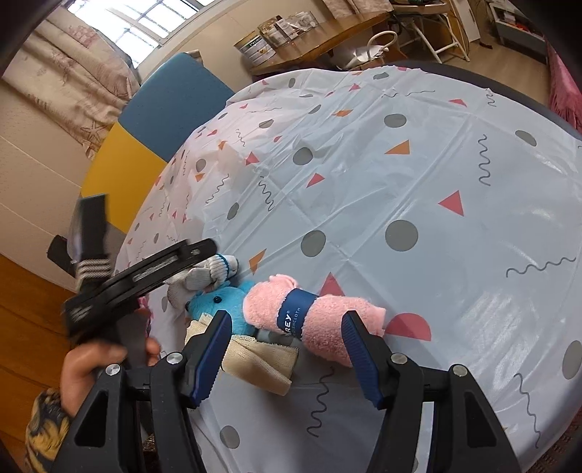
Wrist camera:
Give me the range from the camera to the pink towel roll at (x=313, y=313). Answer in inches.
About 6.4 in
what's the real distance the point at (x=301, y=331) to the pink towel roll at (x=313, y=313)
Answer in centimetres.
About 1.8 cm
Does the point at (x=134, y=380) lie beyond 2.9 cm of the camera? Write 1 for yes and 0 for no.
1
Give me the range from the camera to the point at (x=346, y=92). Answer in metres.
About 0.302 m
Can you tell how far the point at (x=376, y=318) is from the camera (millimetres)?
About 146 mm
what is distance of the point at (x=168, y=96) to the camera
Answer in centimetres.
About 59.6 cm
